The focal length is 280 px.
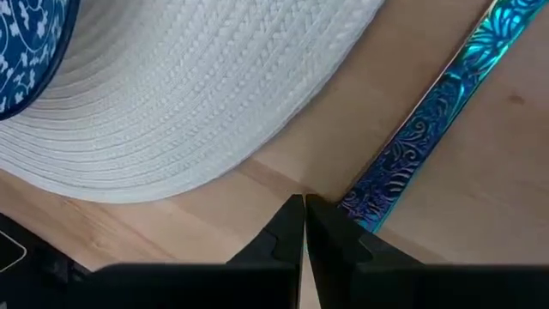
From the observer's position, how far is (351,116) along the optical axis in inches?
3.60

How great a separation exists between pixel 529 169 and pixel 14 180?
25.3 centimetres

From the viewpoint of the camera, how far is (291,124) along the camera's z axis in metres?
0.098

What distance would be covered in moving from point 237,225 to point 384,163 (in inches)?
2.70

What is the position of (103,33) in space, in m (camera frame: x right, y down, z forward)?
(-0.066, -0.046, 0.104)

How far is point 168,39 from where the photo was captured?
99mm

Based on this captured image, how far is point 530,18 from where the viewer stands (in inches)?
2.67

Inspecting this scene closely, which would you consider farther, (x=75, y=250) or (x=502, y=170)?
(x=75, y=250)

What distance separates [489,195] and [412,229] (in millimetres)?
26

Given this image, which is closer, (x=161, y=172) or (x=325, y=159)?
(x=325, y=159)

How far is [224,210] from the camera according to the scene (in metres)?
0.124

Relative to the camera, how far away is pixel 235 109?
98mm

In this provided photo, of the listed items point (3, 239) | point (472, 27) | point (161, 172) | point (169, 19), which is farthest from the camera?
point (3, 239)

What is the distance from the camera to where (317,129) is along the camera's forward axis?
0.097 meters

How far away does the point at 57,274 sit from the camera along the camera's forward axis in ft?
0.571

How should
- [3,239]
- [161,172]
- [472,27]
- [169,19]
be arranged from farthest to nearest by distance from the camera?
[3,239], [161,172], [169,19], [472,27]

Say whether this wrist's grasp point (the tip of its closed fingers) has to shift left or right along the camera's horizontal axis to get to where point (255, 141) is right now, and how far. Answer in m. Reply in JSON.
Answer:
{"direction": "left", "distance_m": 0.018}

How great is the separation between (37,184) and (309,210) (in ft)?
0.520

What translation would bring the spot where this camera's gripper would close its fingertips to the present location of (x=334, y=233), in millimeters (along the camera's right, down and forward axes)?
(4, 1, -37)

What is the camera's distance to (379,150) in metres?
0.092

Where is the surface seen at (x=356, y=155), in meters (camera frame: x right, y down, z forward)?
(0.027, 0.000, 0.095)

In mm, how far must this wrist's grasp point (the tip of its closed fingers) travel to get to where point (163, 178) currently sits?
63

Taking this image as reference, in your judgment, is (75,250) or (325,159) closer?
(325,159)

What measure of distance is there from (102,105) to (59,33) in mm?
32

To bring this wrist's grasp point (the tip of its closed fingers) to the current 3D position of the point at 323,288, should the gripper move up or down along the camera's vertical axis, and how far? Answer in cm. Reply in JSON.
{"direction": "down", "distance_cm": 2.0}

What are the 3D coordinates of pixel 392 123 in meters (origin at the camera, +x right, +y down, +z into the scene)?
(0.037, -0.010, 0.087)

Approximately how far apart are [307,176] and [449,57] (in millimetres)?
57
